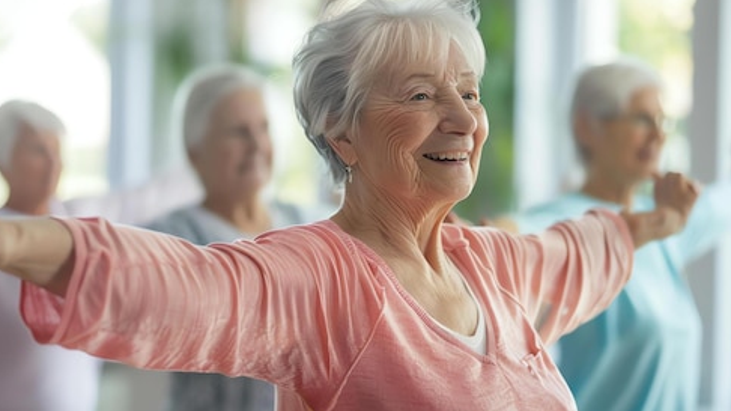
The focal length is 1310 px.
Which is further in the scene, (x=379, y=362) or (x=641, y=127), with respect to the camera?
(x=641, y=127)

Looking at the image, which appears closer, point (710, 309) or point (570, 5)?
point (710, 309)

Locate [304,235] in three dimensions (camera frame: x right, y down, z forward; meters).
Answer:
(-0.08, 0.04, 1.64)

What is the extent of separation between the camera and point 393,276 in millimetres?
1674

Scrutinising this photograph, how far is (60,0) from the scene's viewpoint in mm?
6675

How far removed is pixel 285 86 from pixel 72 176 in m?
1.30

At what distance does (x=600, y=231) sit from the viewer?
217 cm

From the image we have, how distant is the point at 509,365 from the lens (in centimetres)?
171

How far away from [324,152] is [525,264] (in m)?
0.38

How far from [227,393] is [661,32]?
2663 millimetres

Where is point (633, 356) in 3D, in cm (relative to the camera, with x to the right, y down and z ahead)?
(55, 31, 269)

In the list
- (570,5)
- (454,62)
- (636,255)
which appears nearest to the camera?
(454,62)

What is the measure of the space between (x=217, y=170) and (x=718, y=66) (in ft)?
6.54

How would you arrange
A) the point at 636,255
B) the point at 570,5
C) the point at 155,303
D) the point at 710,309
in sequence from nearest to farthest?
the point at 155,303
the point at 636,255
the point at 710,309
the point at 570,5

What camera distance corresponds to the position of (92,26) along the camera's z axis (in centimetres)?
681

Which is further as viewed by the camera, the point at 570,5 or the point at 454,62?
the point at 570,5

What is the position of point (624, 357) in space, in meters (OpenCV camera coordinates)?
(0.53, 0.31, 2.70)

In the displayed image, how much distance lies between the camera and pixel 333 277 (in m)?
1.60

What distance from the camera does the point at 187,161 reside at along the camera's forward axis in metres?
3.40

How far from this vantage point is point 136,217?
3886 millimetres

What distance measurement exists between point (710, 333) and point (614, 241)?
8.04 feet

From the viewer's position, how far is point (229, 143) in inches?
127

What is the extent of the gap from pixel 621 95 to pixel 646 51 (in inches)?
79.2
